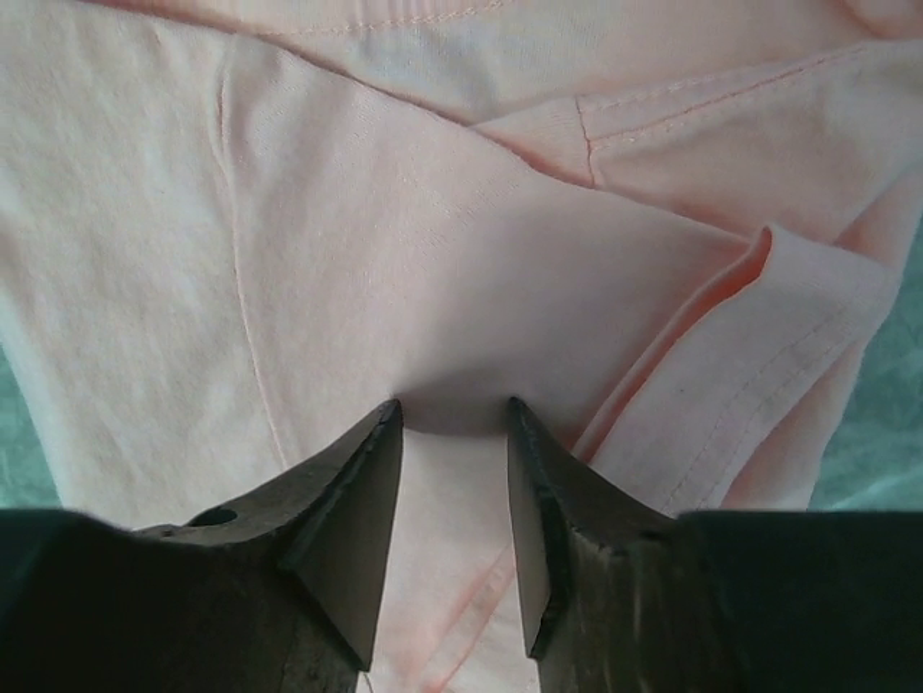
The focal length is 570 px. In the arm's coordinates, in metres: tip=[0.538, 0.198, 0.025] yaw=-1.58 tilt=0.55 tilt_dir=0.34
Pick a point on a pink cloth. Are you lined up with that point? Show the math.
Pink cloth: at (632, 217)
Where the gripper would land: (456, 406)
Error right in the picture ≈ 0.041 m
Error up in the picture ≈ 0.051 m
Picture right, in the arm's axes = (cos(yaw), sin(yaw)) = (cos(-1.58), sin(-1.58)) = (-0.009, -1.000)
Picture up, in the arm's axes = (-sin(yaw), cos(yaw)) = (1.000, -0.009)
Move = error right * picture right + error up * picture up = 0.041 * (-0.009, -1.000) + 0.051 * (1.000, -0.009) = (0.051, -0.041) m
New position = tip + move = (0.538, 0.198) + (0.051, -0.041) = (0.589, 0.157) m
Length of the move = sqrt(0.051^2 + (-0.041)^2) = 0.065 m
Lined up (within 0.02 m)? 0.065 >= 0.02, so no
